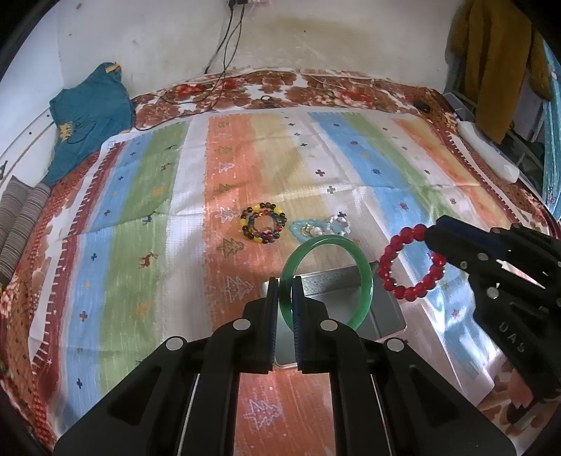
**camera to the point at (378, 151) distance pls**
50.8 cm

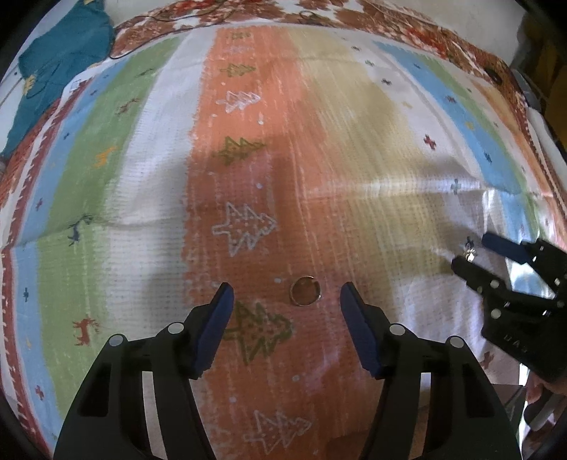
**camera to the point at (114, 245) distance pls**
12.0 cm

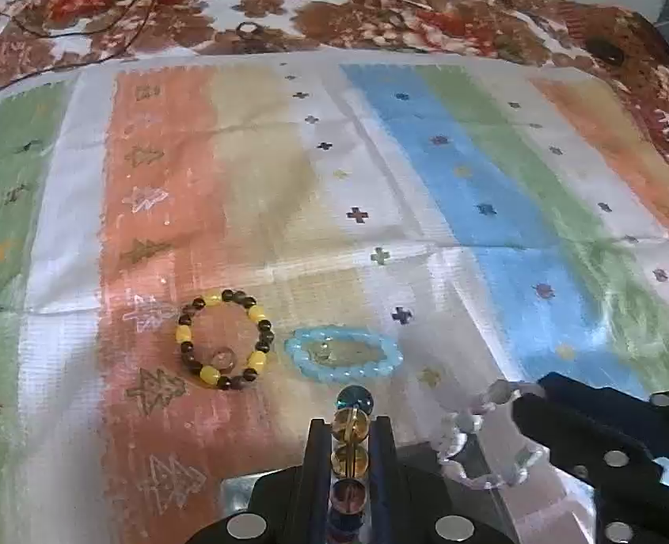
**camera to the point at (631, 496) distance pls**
10.5 cm

